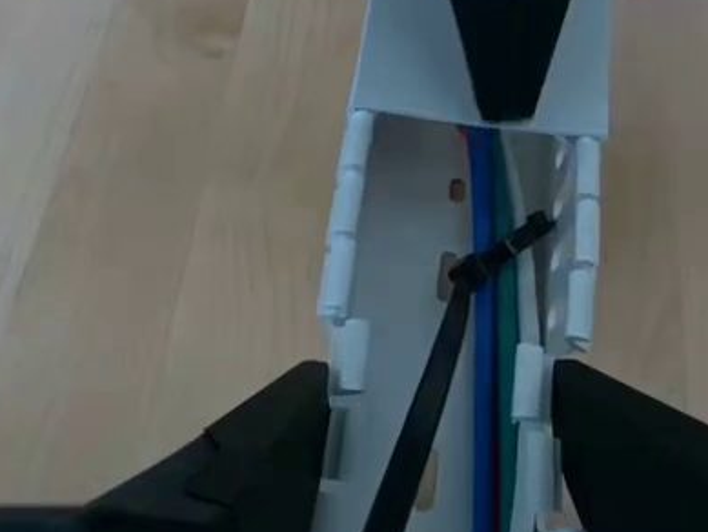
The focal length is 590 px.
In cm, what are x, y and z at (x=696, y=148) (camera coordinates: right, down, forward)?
(9.4, -3.2, 15.5)

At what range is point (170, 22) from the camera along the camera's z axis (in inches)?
7.30

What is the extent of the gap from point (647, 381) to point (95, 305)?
0.440 ft

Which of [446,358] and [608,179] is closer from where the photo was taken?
[446,358]

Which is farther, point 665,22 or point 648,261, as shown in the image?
point 665,22

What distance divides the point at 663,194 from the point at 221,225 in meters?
0.117

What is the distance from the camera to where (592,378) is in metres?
0.092

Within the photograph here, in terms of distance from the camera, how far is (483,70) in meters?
0.109

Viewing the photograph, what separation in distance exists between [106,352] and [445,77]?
10.1 centimetres

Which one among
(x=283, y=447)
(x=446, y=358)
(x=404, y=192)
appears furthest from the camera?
(x=404, y=192)

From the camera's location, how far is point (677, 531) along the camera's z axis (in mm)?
65

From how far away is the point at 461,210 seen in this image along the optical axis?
0.486 feet

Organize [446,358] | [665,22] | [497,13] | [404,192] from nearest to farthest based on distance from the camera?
[497,13] → [446,358] → [404,192] → [665,22]

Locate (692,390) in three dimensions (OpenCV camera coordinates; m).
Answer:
(0.077, 0.028, 0.128)

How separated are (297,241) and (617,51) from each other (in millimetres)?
109

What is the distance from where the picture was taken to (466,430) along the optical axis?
0.424ft

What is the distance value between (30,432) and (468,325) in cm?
10.3

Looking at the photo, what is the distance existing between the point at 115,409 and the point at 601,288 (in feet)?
0.390

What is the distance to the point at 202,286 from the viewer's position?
151mm

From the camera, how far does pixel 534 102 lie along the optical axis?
0.111 m

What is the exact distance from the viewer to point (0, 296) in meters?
0.153

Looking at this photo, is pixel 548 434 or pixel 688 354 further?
pixel 688 354

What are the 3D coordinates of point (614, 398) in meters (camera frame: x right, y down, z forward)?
(0.038, 0.019, 0.083)
